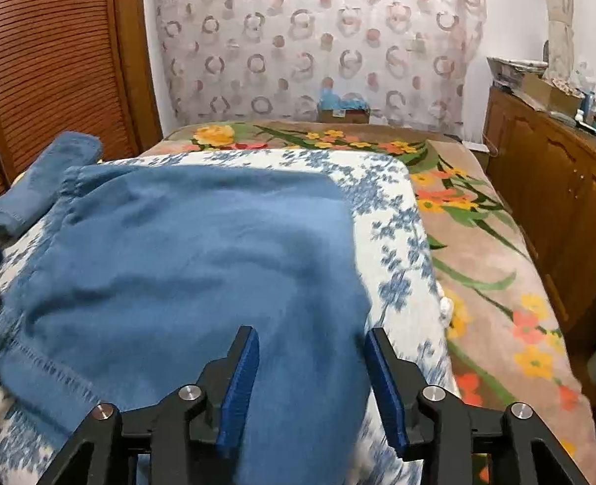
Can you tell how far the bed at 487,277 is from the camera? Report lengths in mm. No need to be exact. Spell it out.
five hundred forty-four millimetres
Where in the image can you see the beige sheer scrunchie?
no beige sheer scrunchie in this image
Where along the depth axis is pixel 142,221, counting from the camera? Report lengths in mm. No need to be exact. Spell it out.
two hundred fourteen millimetres
